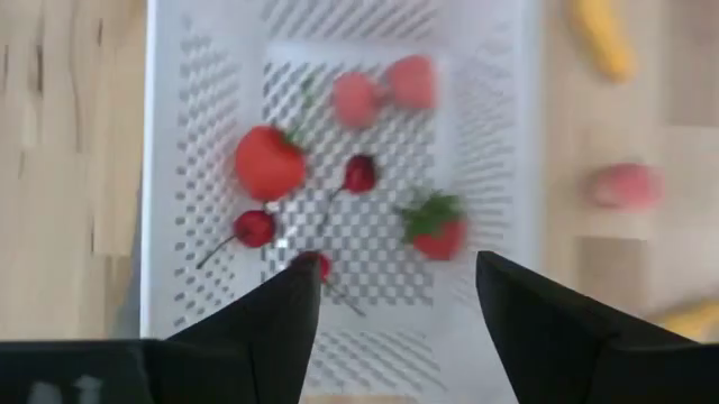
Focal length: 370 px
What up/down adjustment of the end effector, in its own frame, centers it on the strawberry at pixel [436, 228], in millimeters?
down by 21 millimeters
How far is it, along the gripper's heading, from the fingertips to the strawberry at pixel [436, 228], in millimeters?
80 millimeters
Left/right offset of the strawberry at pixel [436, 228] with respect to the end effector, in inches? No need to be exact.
right by 1 inch
